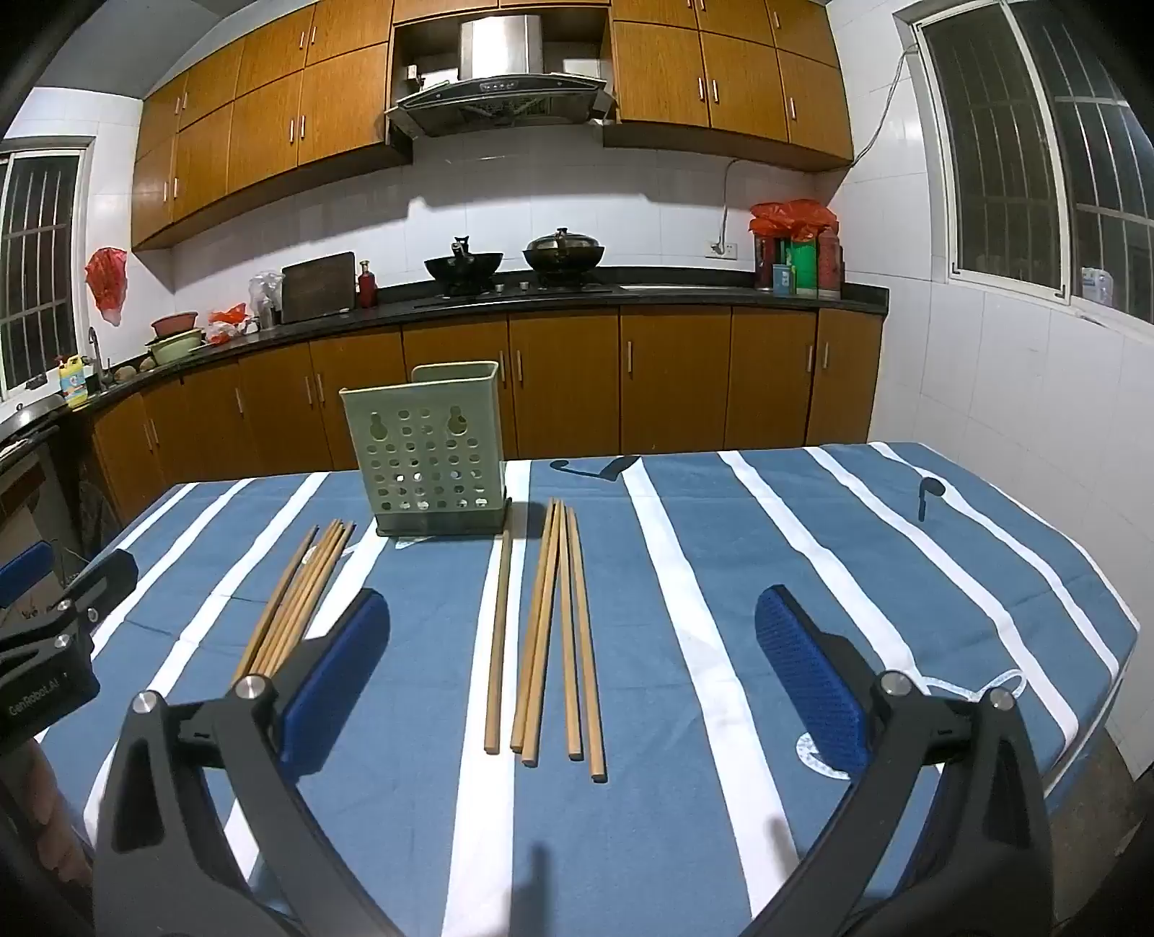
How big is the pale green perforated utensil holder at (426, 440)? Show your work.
True size ≈ 15.6 cm
Edge pixels: (418, 366), (427, 535)
Size in pixels = √((427 − 418)² + (535 − 366)²) = 169 px
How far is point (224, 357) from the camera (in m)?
1.345
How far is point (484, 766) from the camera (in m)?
0.187
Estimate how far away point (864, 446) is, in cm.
54.8
